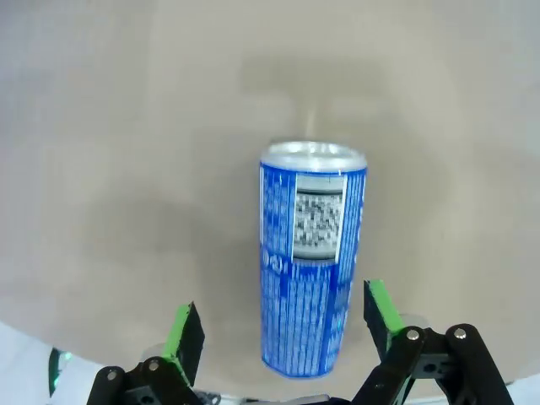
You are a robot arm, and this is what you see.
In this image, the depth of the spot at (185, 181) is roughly 17.1 centimetres.
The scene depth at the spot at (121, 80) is 14.6 centimetres.
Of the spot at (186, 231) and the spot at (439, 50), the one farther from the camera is the spot at (186, 231).
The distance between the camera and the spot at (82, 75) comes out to 14.4 centimetres.
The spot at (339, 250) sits 14.4 centimetres from the camera.
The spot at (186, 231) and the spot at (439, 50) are 18.3 centimetres apart.
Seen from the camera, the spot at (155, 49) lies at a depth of 14.1 centimetres.
